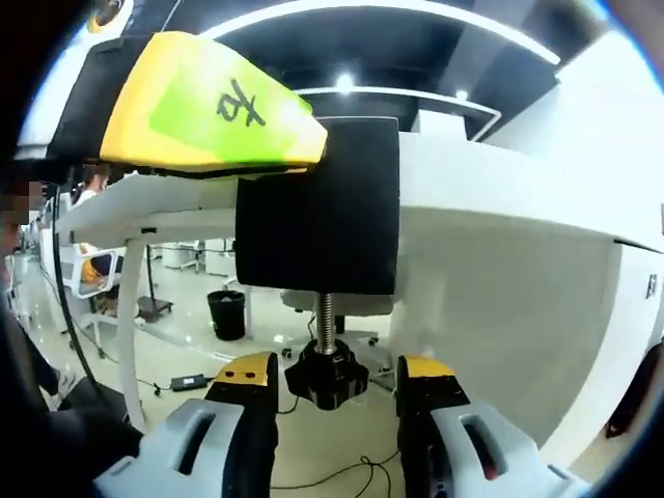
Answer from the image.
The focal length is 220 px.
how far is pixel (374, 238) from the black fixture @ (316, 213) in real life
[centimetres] 1.7cm.
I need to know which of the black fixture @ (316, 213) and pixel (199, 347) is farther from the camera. Pixel (199, 347).
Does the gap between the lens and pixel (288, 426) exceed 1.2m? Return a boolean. False
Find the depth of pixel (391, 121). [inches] 2.2in.
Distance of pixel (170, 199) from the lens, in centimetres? 7.0cm.
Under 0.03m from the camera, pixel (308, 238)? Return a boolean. False
